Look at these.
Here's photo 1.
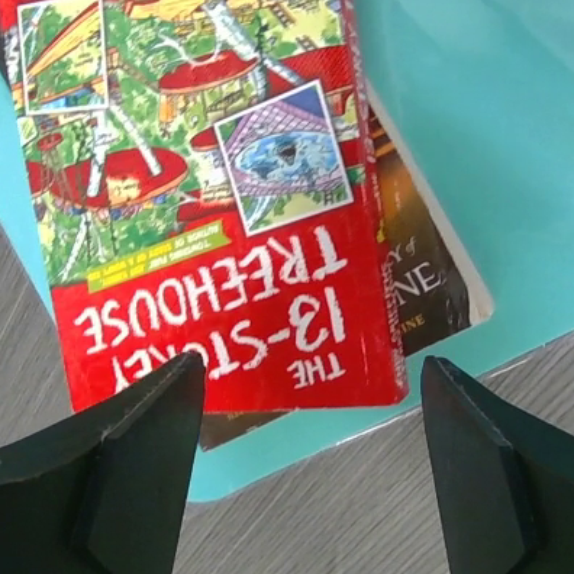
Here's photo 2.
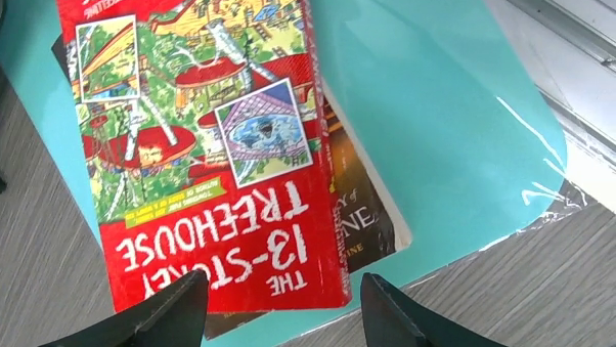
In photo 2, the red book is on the left.
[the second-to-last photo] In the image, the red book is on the left.
